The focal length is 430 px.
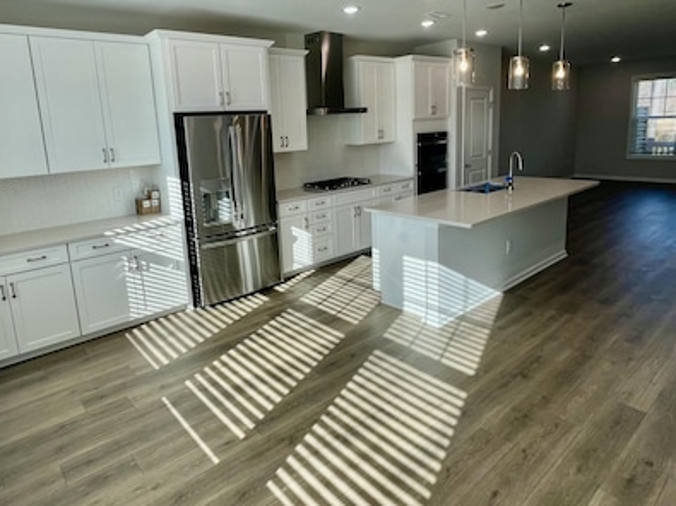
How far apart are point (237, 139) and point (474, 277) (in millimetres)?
2480

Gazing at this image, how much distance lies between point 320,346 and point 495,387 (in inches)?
48.4

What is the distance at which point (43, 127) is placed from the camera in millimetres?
3113

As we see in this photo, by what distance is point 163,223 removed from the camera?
12.1ft

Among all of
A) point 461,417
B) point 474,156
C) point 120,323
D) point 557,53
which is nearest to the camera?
point 461,417

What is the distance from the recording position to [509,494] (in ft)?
6.83

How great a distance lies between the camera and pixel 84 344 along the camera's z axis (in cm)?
346

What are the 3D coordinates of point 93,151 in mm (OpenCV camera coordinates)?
(-2022, -855, 3394)

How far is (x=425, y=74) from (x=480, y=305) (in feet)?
10.5

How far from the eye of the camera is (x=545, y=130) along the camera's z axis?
962 centimetres

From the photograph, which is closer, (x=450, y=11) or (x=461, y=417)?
(x=461, y=417)

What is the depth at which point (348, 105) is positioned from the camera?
5243mm

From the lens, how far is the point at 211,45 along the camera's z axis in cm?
363

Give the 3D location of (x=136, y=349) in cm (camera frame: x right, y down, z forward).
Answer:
(-157, 72, 337)

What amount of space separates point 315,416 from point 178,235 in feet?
6.83

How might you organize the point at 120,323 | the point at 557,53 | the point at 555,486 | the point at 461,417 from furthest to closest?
the point at 557,53
the point at 120,323
the point at 461,417
the point at 555,486

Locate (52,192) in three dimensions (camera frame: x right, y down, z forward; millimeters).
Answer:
(-2423, -531, 3509)

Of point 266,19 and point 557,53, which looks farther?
point 557,53

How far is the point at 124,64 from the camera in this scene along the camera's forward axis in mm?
3405

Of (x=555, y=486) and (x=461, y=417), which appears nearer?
(x=555, y=486)

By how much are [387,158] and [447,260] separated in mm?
2753

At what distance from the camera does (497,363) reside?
121 inches

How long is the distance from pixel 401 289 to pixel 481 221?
102 cm
